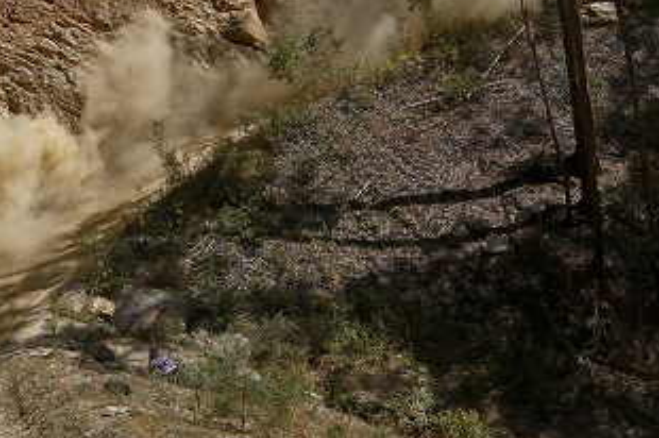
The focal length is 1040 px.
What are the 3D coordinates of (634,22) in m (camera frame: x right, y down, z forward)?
(8.52, -5.58, 30.55)

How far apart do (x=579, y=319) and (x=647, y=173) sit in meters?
3.33

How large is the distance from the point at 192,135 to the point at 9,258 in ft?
24.5

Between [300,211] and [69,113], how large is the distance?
8882 millimetres

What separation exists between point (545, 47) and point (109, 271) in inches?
561

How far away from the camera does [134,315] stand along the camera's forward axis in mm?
20575

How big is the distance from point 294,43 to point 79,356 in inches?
466

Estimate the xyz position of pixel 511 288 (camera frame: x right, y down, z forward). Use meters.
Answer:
(3.73, 1.43, 22.43)

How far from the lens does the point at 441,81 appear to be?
27.9 meters

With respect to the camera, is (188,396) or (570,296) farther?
(570,296)

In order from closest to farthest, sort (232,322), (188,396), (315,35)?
(188,396) → (232,322) → (315,35)

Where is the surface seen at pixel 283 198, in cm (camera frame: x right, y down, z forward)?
(-109, -47, 2412)

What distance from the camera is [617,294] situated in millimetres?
22255

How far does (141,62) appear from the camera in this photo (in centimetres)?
2999

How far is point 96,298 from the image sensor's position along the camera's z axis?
21.3 metres

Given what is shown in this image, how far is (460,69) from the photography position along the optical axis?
28.5 metres

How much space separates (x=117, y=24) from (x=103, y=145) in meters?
3.97

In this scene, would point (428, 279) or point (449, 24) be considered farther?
point (449, 24)

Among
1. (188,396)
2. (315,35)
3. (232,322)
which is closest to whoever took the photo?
(188,396)

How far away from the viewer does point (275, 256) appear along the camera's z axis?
22530 mm

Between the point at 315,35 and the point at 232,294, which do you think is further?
the point at 315,35

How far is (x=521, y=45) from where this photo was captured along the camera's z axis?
29.3m

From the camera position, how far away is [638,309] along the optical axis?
22.1m
